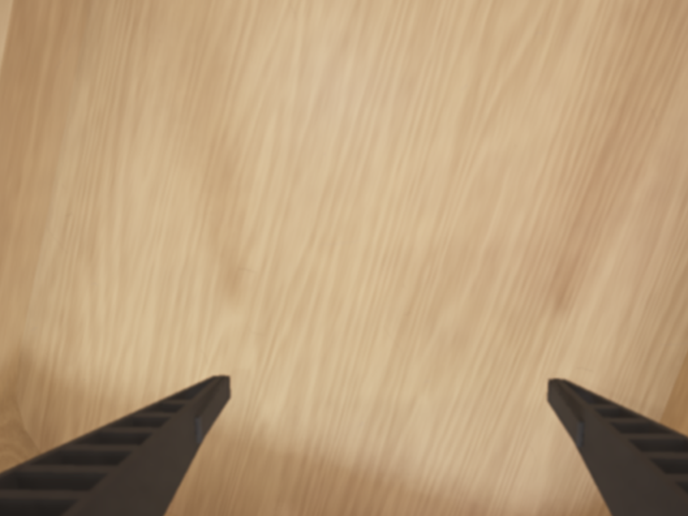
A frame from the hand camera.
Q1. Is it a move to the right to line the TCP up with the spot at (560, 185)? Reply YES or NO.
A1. YES

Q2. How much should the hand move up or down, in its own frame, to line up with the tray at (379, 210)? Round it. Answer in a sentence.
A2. The tray at (379, 210) is 5 cm up.

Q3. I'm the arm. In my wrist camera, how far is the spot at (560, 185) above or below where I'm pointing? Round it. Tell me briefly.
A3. Around 6 cm up, I think.

